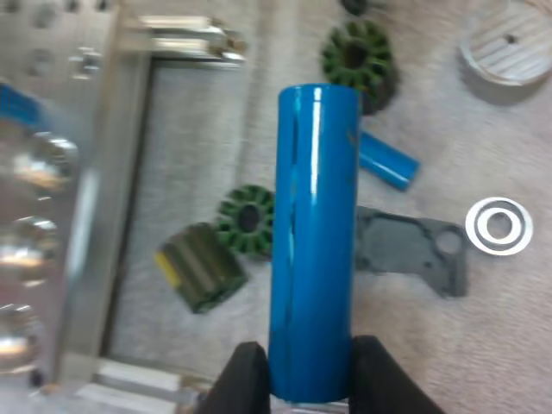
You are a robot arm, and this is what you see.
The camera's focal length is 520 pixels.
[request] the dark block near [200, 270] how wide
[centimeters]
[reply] 3.6
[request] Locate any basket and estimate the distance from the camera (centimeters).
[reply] Not in the image
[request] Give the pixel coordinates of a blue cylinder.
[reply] [316, 242]
